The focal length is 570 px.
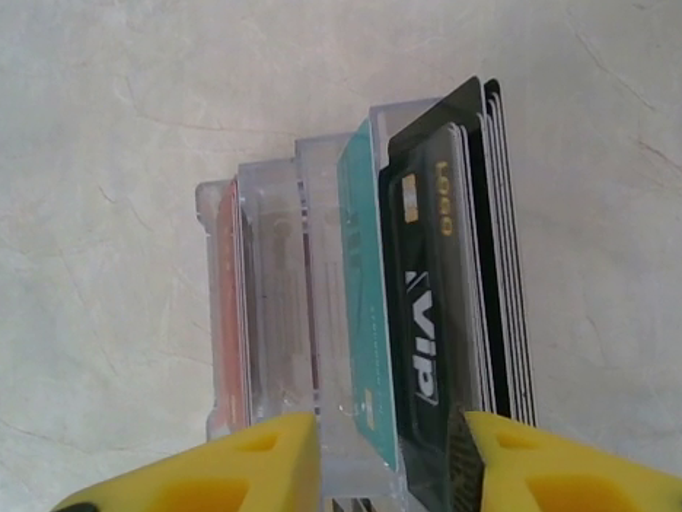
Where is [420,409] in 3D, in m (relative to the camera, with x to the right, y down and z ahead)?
(0.017, 0.032, 0.122)

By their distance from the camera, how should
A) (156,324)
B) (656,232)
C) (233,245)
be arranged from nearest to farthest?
1. (233,245)
2. (656,232)
3. (156,324)

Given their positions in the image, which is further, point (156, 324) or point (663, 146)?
point (156, 324)

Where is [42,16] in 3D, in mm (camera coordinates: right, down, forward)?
(-138, -111, 267)

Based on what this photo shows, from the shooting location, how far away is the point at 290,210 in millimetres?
194

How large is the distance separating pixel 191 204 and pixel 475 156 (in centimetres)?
16.4

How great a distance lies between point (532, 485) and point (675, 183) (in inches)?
7.59

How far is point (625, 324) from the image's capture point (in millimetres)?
218

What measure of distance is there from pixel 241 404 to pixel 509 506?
0.14m

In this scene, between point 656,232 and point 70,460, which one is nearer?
point 656,232

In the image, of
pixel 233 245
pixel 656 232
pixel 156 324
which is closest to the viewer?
pixel 233 245

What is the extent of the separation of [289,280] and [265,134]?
8.2cm

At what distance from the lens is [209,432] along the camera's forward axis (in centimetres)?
24.2

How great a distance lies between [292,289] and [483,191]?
9.4 cm

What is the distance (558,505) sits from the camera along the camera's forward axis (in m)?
0.07

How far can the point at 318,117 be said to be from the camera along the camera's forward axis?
0.24 meters

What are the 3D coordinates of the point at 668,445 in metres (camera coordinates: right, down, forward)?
(0.125, 0.072, 0.213)

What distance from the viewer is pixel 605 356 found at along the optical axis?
0.716 ft

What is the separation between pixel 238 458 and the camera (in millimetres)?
76

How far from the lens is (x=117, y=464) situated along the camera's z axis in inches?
9.82

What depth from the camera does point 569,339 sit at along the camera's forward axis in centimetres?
22.1

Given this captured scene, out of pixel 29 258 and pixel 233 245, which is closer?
pixel 233 245
